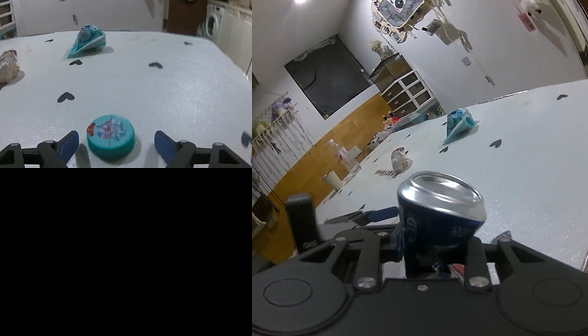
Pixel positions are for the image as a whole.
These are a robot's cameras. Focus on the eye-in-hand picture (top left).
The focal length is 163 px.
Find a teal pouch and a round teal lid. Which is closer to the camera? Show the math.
Teal pouch: at (88, 42), depth ≈ 34.2 cm
Round teal lid: at (110, 137), depth ≈ 15.0 cm
Compare the depths: 15.0 < 34.2
Closer to the camera: round teal lid
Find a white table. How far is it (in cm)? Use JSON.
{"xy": [182, 90], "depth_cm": 23.7}
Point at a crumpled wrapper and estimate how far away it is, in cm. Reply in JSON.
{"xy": [6, 67], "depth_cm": 25.8}
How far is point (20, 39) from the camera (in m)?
0.534
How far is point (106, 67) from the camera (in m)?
0.301
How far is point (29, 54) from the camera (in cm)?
38.2
